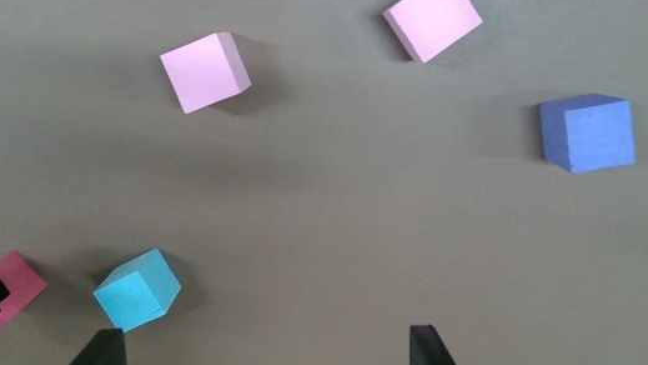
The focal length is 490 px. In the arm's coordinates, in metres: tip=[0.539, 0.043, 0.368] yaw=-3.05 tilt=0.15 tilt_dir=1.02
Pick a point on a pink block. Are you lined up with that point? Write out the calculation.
Pink block: at (436, 14)
Going straight down, the gripper lands at: (319, 131)
Offset right in the picture: about 0.108 m
Offset up in the picture: about 0.117 m
Picture right, in the arm's axes = (cos(yaw), sin(yaw)) = (cos(-3.05), sin(-3.05)) = (-0.996, -0.091)
Picture up, in the arm's axes = (-sin(yaw), cos(yaw)) = (0.091, -0.996)
Move = offset right * picture right + offset up * picture up = 0.108 * (-0.996, -0.091) + 0.117 * (0.091, -0.996) = (-0.097, -0.126) m
Target = tip + move = (0.539, 0.043) + (-0.097, -0.126) = (0.442, -0.083) m
Length of the move = sqrt((-0.097)^2 + (-0.126)^2) = 0.159 m
Lined up (within 0.02 m)? 0.159 >= 0.02, so no
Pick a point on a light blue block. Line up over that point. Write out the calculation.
Light blue block: at (136, 295)
Going straight down, the gripper lands at: (319, 131)
Offset right in the picture: about -0.194 m
Offset up in the picture: about -0.169 m
Picture right, in the arm's axes = (cos(yaw), sin(yaw)) = (cos(-3.05), sin(-3.05)) = (-0.996, -0.091)
Picture up, in the arm's axes = (-sin(yaw), cos(yaw)) = (0.091, -0.996)
Move = offset right * picture right + offset up * picture up = -0.194 * (-0.996, -0.091) + (-0.169) * (0.091, -0.996) = (0.178, 0.186) m
Target = tip + move = (0.539, 0.043) + (0.178, 0.186) = (0.717, 0.229) m
Length of the move = sqrt(0.178^2 + 0.186^2) = 0.257 m
Already lined up (within 0.02 m)? 0.257 >= 0.02, so no
